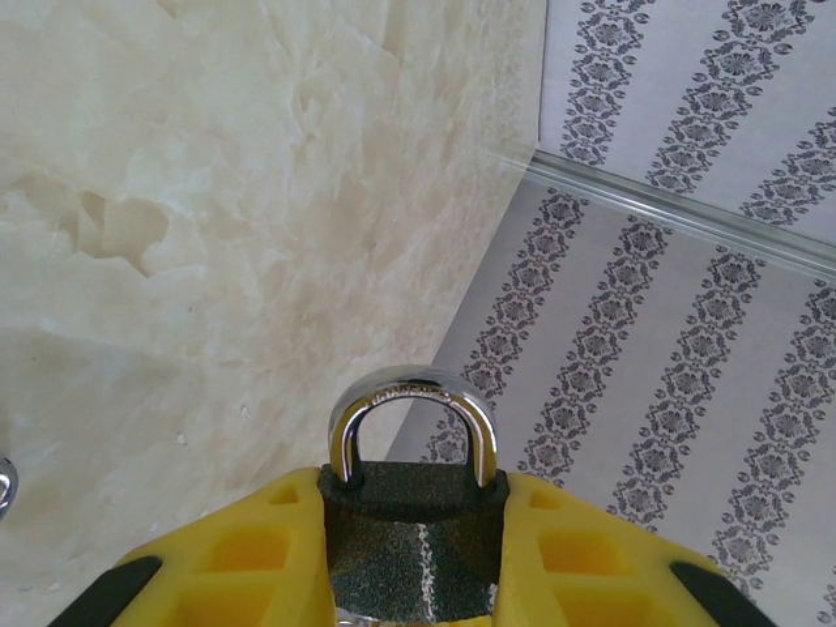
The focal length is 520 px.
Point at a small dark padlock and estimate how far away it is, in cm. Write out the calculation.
Location: (413, 529)
Opposite edges: (318, 489), (506, 499)
Size in the image = sqrt((506 - 318)**2 + (499 - 489)**2) = 188 px
Real size ~ 3.1 cm
Distance = focal length * real size / size in the image = 520 * 3.1 / 188 = 8.6 cm
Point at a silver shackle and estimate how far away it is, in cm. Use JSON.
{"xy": [399, 382], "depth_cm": 8.5}
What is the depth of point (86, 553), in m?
0.239
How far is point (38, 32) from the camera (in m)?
0.137
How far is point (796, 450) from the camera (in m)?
0.684
